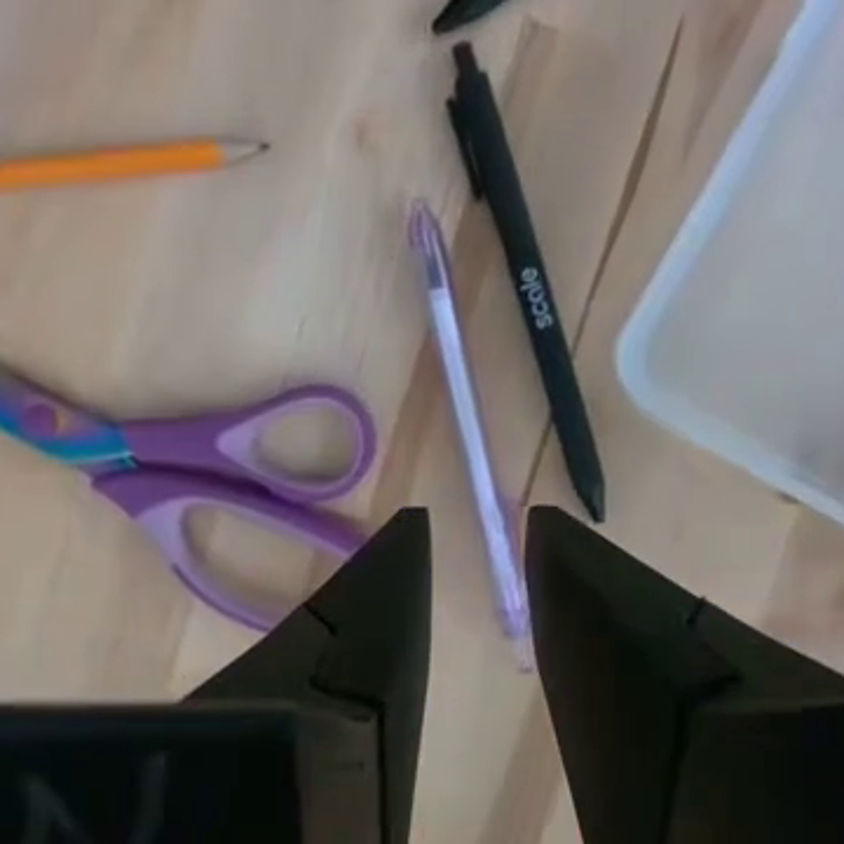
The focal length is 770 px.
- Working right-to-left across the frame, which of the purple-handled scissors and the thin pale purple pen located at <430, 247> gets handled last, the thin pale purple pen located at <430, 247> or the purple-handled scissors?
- The purple-handled scissors.
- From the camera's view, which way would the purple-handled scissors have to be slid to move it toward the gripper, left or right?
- Right.
